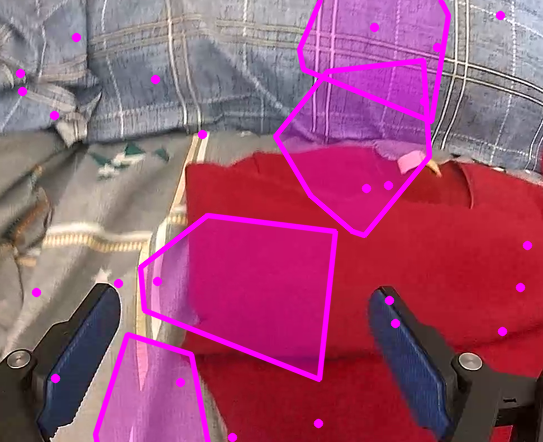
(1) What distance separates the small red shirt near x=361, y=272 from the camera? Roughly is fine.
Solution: 196 mm, roughly.
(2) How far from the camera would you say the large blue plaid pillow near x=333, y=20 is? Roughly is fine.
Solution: 286 mm, roughly.
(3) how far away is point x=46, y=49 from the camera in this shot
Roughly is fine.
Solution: Close to 271 mm.
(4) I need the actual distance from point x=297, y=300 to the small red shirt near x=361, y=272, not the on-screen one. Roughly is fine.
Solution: Around 43 mm.
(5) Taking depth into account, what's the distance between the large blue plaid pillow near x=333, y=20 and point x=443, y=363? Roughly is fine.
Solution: It's about 311 mm.
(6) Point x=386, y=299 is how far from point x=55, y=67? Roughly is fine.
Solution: Looks like 359 mm.
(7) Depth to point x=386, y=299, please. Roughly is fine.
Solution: 105 mm, roughly.
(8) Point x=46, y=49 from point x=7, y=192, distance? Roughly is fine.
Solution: I get 163 mm.
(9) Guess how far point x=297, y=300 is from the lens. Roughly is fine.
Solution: Point x=297, y=300 sits about 181 mm away.
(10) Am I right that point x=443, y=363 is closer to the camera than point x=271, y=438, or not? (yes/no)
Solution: yes
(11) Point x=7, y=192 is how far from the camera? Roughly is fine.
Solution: Point x=7, y=192 sits about 231 mm away.
